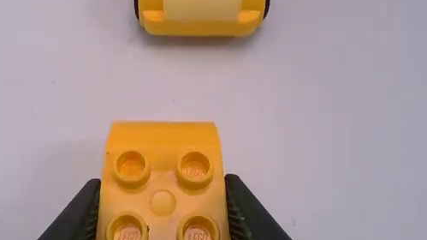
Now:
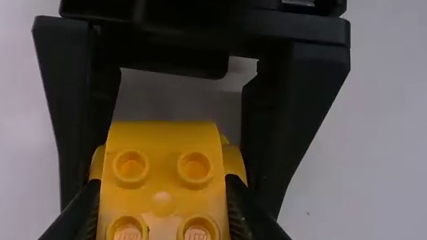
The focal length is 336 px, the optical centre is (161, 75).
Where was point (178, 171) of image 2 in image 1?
moved
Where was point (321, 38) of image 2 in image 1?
out of view
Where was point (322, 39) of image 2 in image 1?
out of view
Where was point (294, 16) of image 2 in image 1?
moved
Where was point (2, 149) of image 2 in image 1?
out of view
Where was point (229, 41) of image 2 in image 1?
moved
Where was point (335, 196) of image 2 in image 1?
out of view
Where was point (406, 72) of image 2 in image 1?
out of view
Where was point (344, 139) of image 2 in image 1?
out of view
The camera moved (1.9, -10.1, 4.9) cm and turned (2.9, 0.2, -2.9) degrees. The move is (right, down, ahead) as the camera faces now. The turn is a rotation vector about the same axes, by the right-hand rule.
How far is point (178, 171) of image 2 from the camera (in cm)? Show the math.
In image 1: it moved, so can't triangulate
Depth ≈ 8.6 cm
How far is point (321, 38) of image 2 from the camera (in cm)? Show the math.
In image 1: out of view, so can't triangulate
Depth ≈ 10.4 cm
